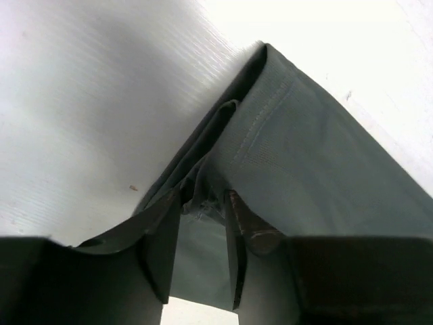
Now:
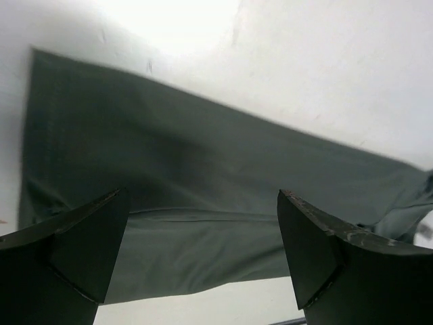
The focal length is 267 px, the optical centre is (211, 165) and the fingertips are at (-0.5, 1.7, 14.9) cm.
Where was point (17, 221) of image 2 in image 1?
[144, 196]
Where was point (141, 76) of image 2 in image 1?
[339, 102]
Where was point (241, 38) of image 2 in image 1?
out of view
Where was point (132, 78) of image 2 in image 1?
[332, 102]
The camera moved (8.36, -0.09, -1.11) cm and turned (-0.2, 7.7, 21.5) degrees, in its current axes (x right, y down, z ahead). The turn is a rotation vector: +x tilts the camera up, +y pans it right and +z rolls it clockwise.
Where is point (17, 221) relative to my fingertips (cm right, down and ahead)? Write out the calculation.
Same point in image 1: (144, 196)
Lens distortion: small
With the camera's turn undone = (144, 196) rotated by (0.2, -7.7, -21.5) degrees = (122, 226)
Parallax in x = 122 − 17 = 105 px
Pixels from centre = 122 − 211 = -89 px
Depth = (focal length × move right − pixels from centre × move ahead) / parallax = (267 × 8.36 − (-89) × (-1.11)) / 105 = (2232.12 − 98.79) / 105 = 2133.33 / 105 = 20.3 cm
Right of the camera ≈ -15.0 cm
Down from the camera ≈ 4.4 cm
Offset = (right, down, depth) − fingertips = (-15.0, 4.4, 20.3) − (-0.5, 1.7, 14.9) = (-14.5, 2.7, 5.4) cm
Between the fingers? no
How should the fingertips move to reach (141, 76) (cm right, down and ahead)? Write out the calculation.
Same point in image 1: (339, 102)
Lens distortion: small
With the camera's turn undone = (339, 102) rotated by (0.2, -7.7, -21.5) degrees = (268, 70)
Parallax in x = 268 − 141 = 127 px
Pixels from centre = 268 − 211 = 57 px
Depth = (focal length × move right − pixels from centre × move ahead) / parallax = (267 × 8.36 − 57 × (-1.11)) / 127 = (2232.12 − (-63.27)) / 127 = 2295.39 / 127 = 18.1 cm
Right of the camera = (x − centre x) × depth / focal length = (141 − 211) × 18.1 / 267 = -4.7 cm
Down from the camera = (y − centre y) × depth / focal length = (76 − 165) × 18.1 / 267 = -6.0 cm
Offset = (right, down, depth) − fingertips = (-4.7, -6.0, 18.1) − (-0.5, 1.7, 14.9) = (-4.2, -7.7, 3.2) cm
Between the fingers? no
